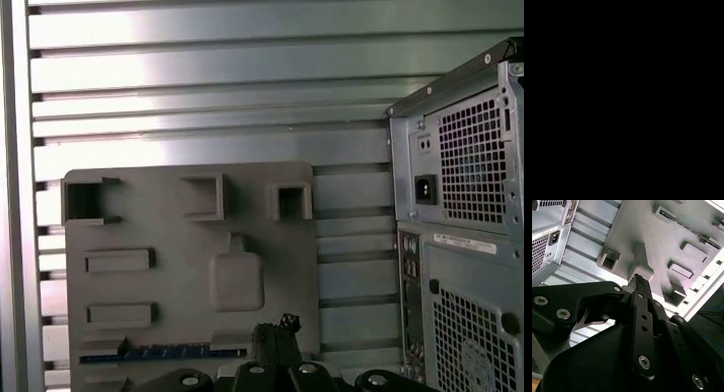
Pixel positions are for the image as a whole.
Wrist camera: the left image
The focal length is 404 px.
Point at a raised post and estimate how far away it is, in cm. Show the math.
Pixel: (236, 280)
Endpoints: (209, 273), (262, 273)
Span in the image = 262 - 209 = 53 px
Actual span ≈ 2.8 cm
Depth = focal length × actual span / span in the image = 404 × 2.8 / 53 = 21.3 cm
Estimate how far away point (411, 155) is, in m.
0.346
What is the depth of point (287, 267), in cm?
35.3
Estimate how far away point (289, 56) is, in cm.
36.4
